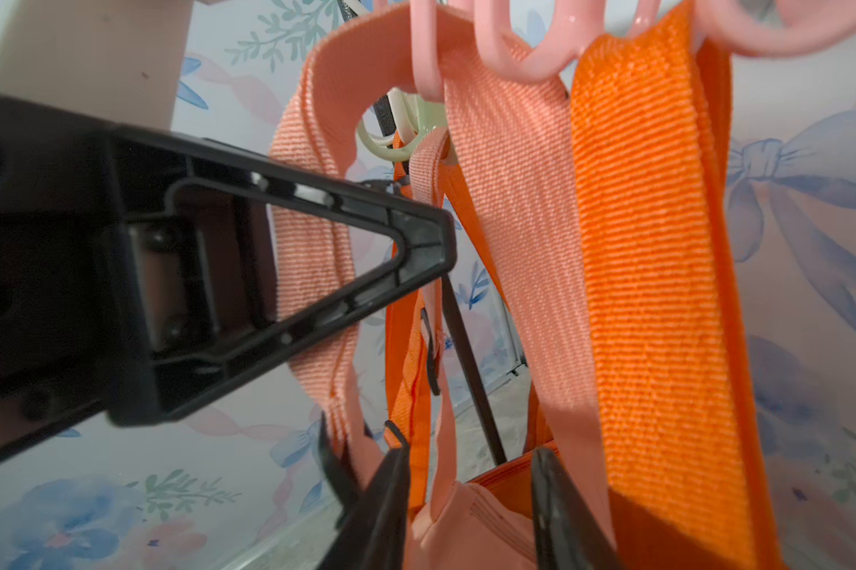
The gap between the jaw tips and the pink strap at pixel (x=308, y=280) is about six centimetres.
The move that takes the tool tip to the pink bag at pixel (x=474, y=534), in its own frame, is zero centimetres left, twenty-two centimetres down and ten centimetres forward.
